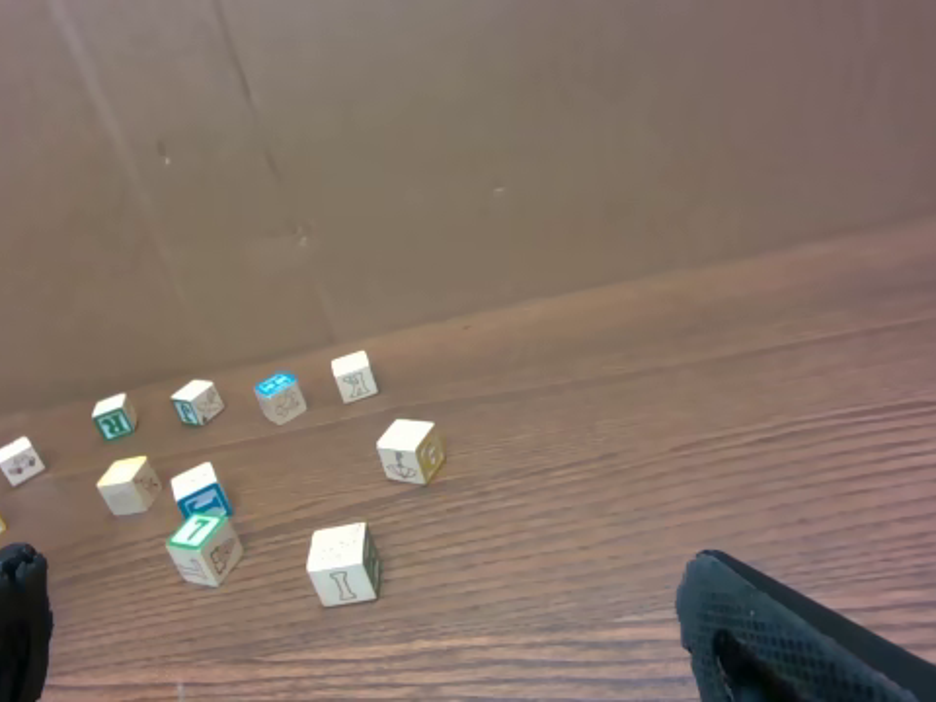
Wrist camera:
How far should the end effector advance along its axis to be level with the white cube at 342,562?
17.9 centimetres
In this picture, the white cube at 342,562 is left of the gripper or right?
left
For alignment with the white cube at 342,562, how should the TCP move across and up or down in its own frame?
left 2.0 centimetres, down 16.4 centimetres
